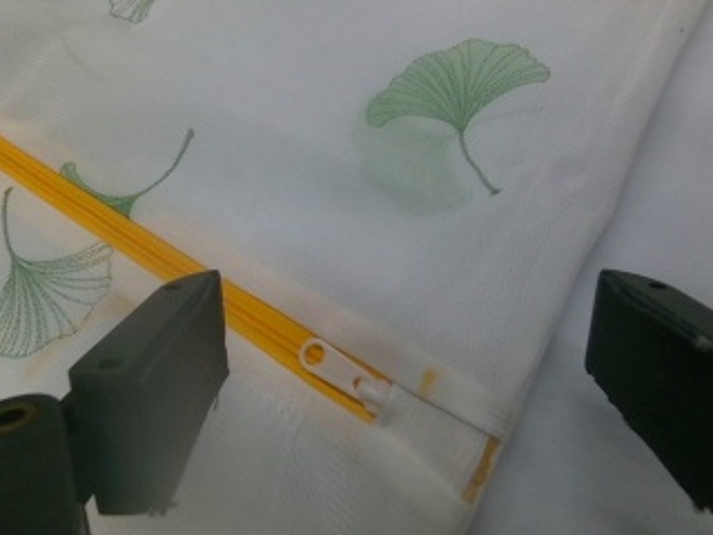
- Of the surface at <404, 56> and the surface at <500, 388>, which one is farther from the camera?
- The surface at <404, 56>.
- Of the surface at <79, 469> and the surface at <154, 25>, which one is farther from the camera?
- The surface at <154, 25>.
- From the camera's point of view, is the surface at <85, 206> more than 3 in away? Yes or no?
- Yes.
- Estimate the camera's range to the surface at <246, 110>.
- 6.4 in.
- What's the depth to the surface at <92, 268>?
- 5.8 in.
